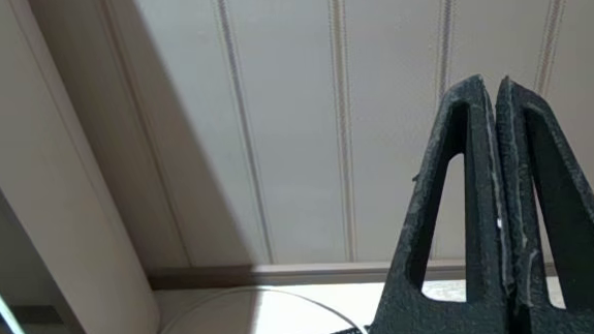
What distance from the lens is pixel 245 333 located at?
40.93 inches

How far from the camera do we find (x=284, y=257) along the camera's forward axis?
1.078 metres

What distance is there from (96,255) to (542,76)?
0.575 metres

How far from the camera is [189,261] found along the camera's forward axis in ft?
3.689

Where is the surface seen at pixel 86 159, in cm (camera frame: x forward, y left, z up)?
(85.6, 24.3, 1.0)

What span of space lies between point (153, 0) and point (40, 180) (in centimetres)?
21.9

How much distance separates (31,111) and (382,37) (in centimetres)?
36.5

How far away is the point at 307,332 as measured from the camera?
1.015 m

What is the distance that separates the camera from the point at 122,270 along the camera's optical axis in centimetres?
95.2

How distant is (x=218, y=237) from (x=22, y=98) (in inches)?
16.42

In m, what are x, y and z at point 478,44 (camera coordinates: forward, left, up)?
(0.707, -0.200, 0.134)

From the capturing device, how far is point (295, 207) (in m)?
0.974

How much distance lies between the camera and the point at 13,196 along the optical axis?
2.298 feet

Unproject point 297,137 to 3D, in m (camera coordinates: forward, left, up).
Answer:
(0.867, -0.004, 0.039)

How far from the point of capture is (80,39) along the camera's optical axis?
81.2 centimetres

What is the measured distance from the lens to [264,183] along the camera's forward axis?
95.0 cm

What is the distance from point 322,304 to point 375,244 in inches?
4.74
